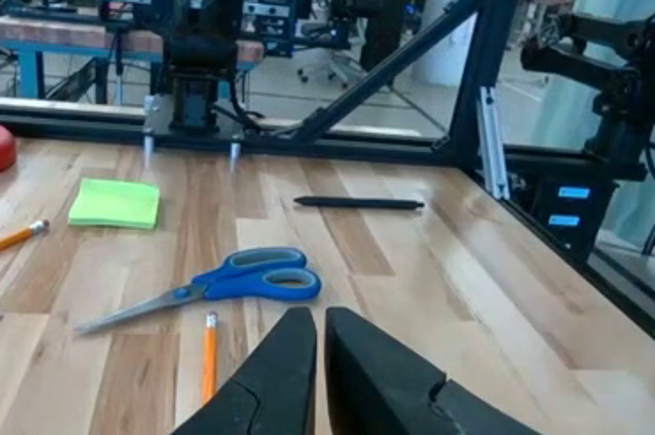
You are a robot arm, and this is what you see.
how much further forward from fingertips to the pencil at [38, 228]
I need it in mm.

About 363 mm.

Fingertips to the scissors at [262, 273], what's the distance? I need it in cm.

About 34.0 cm.

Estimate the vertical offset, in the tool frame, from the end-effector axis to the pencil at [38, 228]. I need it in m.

Down 0.104 m.

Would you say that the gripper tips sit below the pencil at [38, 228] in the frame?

Yes.

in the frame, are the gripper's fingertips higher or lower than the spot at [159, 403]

Higher.

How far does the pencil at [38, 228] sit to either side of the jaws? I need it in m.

Left 0.215 m.

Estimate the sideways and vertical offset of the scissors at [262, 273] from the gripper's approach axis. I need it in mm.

Left 22 mm / down 125 mm.

